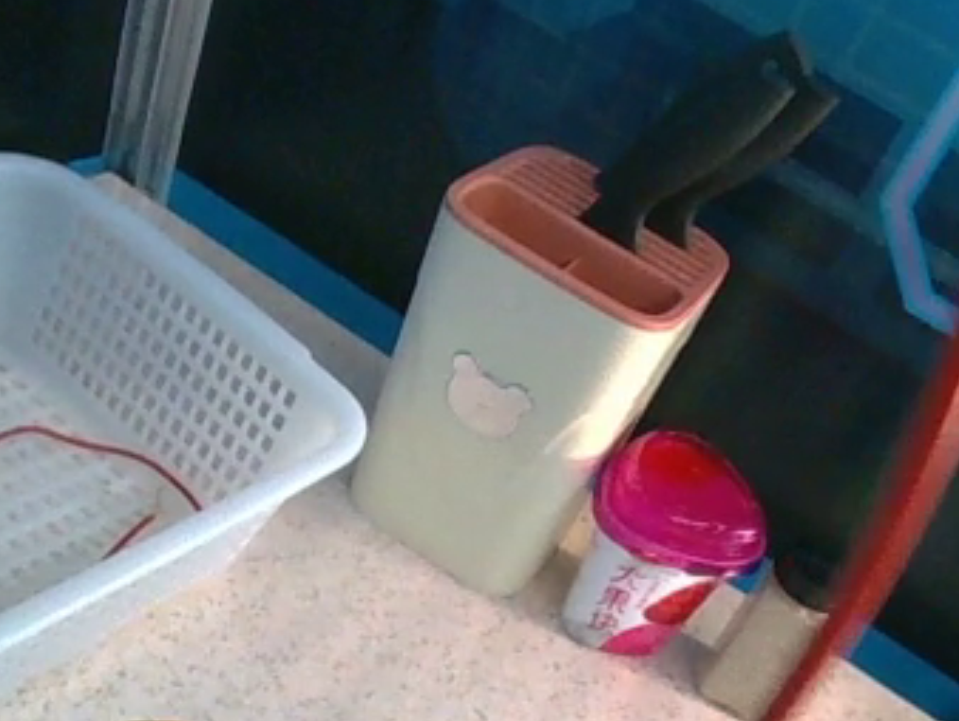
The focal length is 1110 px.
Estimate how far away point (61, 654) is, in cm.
46.0
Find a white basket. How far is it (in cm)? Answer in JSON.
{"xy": [151, 447], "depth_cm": 57.8}
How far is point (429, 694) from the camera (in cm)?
55.2
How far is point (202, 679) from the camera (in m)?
0.505
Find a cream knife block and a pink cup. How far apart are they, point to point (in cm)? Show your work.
Cream knife block: pixel (534, 390), depth ≈ 54.5 cm
Pink cup: pixel (668, 543), depth ≈ 55.7 cm
Difference across the image ≈ 10.1 cm
Depth difference = 55.7 - 54.5 = 1.2 cm
Total distance = √(difference across the image² + depth difference²) = √(10.1² + 1.2²) = 10.2 cm
